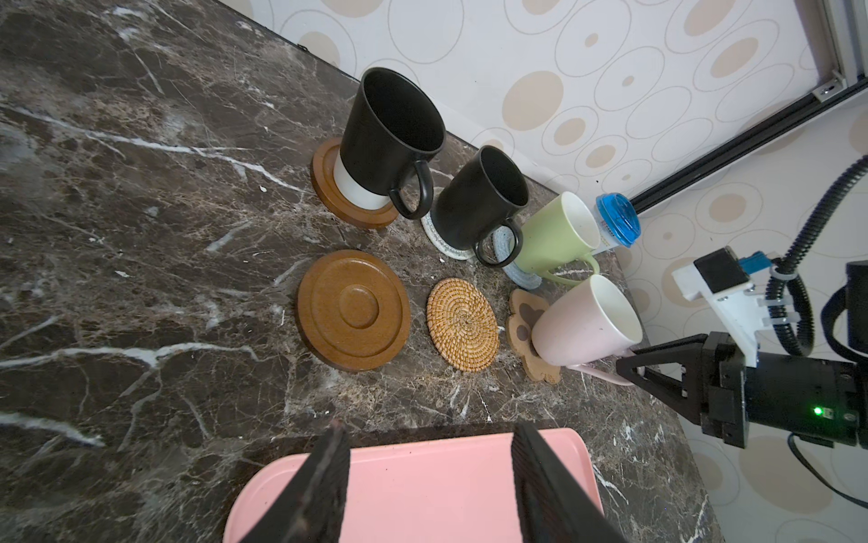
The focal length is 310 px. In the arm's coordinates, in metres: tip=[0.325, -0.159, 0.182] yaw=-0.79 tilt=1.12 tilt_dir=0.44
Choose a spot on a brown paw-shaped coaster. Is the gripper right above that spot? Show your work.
Brown paw-shaped coaster: at (529, 306)
Spot straight below the gripper: (288, 464)
Error right in the picture ≈ 0.286 m
Error up in the picture ≈ 0.184 m
Picture right, in the arm's axes = (cos(yaw), sin(yaw)) = (cos(-0.79), sin(-0.79)) = (0.704, -0.710)
Picture up, in the arm's axes = (-sin(yaw), cos(yaw)) = (0.710, 0.704)
Move = error right × picture right + error up × picture up = 0.286 × (0.704, -0.710) + 0.184 × (0.710, 0.704) = (0.332, -0.074) m
New position = tip + move = (0.325, -0.159) + (0.332, -0.074) = (0.657, -0.233) m
Distance to move = √(0.332² + (-0.074)²) = 0.340 m
Lined up (within 0.02 m)? 0.340 ≥ 0.02, so no
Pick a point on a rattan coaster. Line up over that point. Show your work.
Rattan coaster: at (462, 325)
Spot straight below the gripper: (288, 464)
Error right in the picture ≈ 0.161 m
Error up in the picture ≈ 0.130 m
Picture right, in the arm's axes = (cos(yaw), sin(yaw)) = (cos(-0.79), sin(-0.79)) = (0.704, -0.710)
Picture up, in the arm's axes = (-sin(yaw), cos(yaw)) = (0.710, 0.704)
Move = error right × picture right + error up × picture up = 0.161 × (0.704, -0.710) + 0.130 × (0.710, 0.704) = (0.206, -0.023) m
New position = tip + move = (0.325, -0.159) + (0.206, -0.023) = (0.531, -0.182) m
Distance to move = √(0.206² + (-0.023)²) = 0.207 m
Lined up before moving (within 0.02 m)? 0.207 ≥ 0.02, so no
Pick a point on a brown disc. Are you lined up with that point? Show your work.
Brown disc: at (354, 302)
Spot straight below the gripper: (288, 464)
Error right in the picture ≈ 0.029 m
Error up in the picture ≈ 0.122 m
Picture right, in the arm's axes = (cos(yaw), sin(yaw)) = (cos(-0.79), sin(-0.79)) = (0.704, -0.710)
Picture up, in the arm's axes = (-sin(yaw), cos(yaw)) = (0.710, 0.704)
Move = error right × picture right + error up × picture up = 0.029 × (0.704, -0.710) + 0.122 × (0.710, 0.704) = (0.107, 0.065) m
New position = tip + move = (0.325, -0.159) + (0.107, 0.065) = (0.432, -0.094) m
Distance to move = √(0.107² + 0.065²) = 0.125 m
Lined up (within 0.02 m)? 0.125 ≥ 0.02, so no
